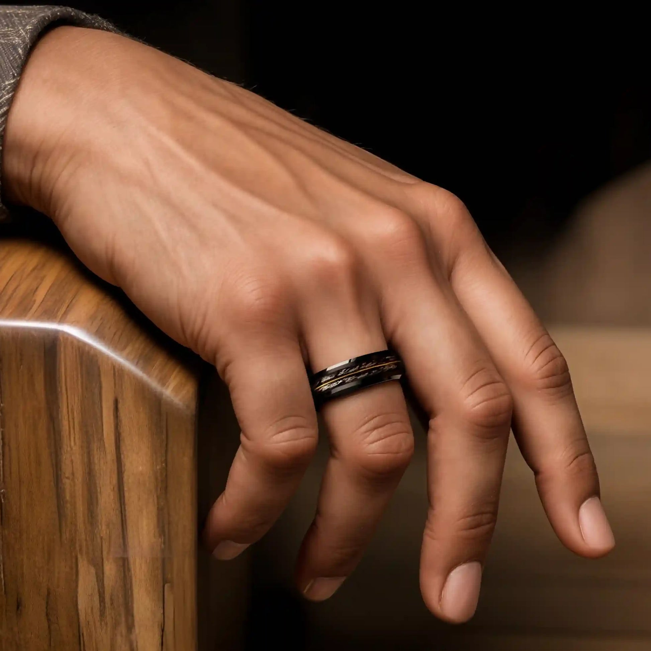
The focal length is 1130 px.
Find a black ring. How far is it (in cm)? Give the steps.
Location: (355, 375)
Endpoints: (312, 390), (401, 360)
Apparent span = sqrt((401 - 312)**2 + (390 - 360)**2) = 94 px
Real span ~ 2.1 cm
Depth = focal length * real span / apparent span = 1130 * 2.1 / 94 = 25.2 cm
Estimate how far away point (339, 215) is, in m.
0.28
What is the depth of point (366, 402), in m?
0.25
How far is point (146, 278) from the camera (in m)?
0.26
